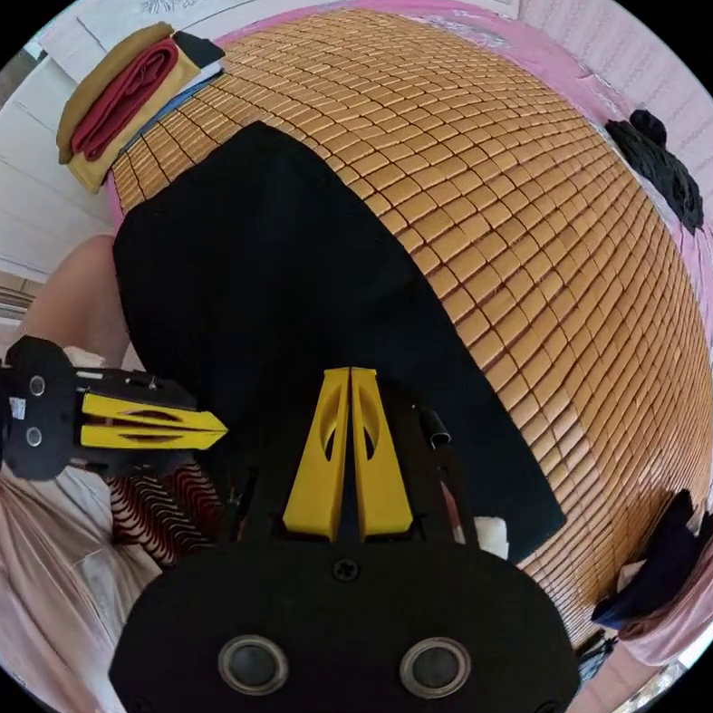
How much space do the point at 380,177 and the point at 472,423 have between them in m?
0.295

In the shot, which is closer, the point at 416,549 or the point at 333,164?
the point at 416,549

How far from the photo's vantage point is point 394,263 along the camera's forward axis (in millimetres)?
242

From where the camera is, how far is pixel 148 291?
22.5 cm

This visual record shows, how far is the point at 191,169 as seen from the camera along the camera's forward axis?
0.776ft

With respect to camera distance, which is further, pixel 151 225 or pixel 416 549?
pixel 151 225

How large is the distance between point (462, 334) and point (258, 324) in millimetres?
202

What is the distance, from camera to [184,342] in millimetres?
224

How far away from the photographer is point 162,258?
0.228m

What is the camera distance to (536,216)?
0.268 meters

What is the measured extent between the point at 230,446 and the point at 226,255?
192 millimetres

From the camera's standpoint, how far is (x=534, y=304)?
0.257m

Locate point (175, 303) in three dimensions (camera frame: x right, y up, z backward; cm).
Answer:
(-19.1, 5.8, -22.5)

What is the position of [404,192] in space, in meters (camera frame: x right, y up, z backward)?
(0.057, 0.191, -0.260)

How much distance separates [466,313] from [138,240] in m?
0.399

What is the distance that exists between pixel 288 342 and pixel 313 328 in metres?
0.026

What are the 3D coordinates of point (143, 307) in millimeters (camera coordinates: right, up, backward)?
(-239, 59, -224)

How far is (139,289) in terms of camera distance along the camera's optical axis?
224mm

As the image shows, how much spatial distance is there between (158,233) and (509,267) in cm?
41.9

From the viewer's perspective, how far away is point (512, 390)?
245 mm
